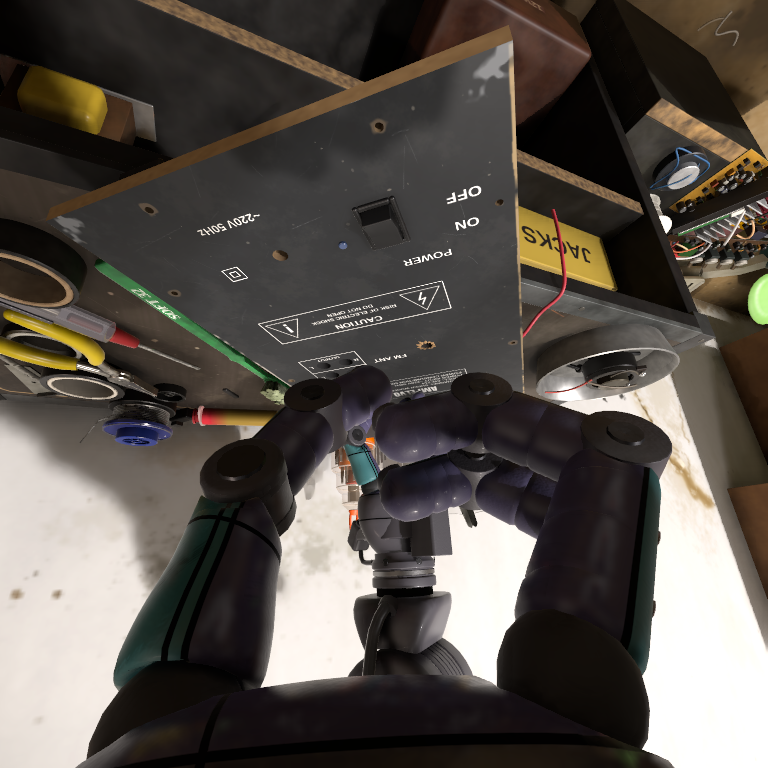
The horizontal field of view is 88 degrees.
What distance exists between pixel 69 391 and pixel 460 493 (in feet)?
1.172

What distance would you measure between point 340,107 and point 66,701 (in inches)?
18.25

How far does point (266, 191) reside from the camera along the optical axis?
4.95 inches

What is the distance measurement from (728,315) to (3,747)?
4.996ft

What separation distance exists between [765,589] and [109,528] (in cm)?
102.5

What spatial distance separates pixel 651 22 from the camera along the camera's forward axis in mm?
471

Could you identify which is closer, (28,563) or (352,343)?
(352,343)

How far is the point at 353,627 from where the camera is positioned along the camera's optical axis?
0.425 metres

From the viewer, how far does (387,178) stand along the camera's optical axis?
0.123 m

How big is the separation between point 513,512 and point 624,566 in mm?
30

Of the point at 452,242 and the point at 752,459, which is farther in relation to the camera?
the point at 752,459

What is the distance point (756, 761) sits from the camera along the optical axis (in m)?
0.567

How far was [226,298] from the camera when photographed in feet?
0.578

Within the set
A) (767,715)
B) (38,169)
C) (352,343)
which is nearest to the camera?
(38,169)

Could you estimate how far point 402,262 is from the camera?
15.9 cm

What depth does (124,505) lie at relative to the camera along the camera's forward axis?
1.263ft

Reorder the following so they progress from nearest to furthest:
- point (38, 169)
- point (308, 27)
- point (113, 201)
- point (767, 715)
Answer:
point (113, 201) < point (38, 169) < point (308, 27) < point (767, 715)

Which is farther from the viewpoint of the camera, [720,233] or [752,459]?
[752,459]

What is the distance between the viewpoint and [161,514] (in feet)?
1.293

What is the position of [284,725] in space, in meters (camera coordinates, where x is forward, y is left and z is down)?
(0.030, 0.007, 0.025)

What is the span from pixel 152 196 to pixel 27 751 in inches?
16.98

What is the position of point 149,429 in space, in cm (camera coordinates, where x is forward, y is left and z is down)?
(35.3, 20.8, 4.0)

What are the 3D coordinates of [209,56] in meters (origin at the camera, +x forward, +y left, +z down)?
(0.229, 0.101, -0.189)
